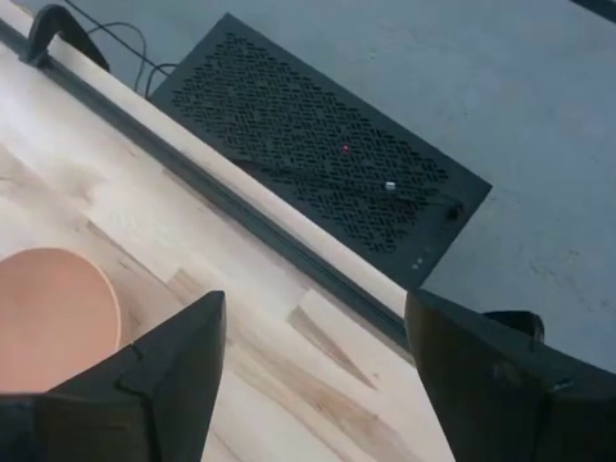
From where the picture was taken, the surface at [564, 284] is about 1.30 m away.
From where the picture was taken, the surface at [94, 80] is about 0.46 m away.
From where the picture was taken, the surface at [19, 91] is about 0.46 m away.
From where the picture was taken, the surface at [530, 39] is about 1.50 m away.
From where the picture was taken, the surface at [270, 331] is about 0.41 m away.
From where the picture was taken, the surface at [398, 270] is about 0.70 m away.
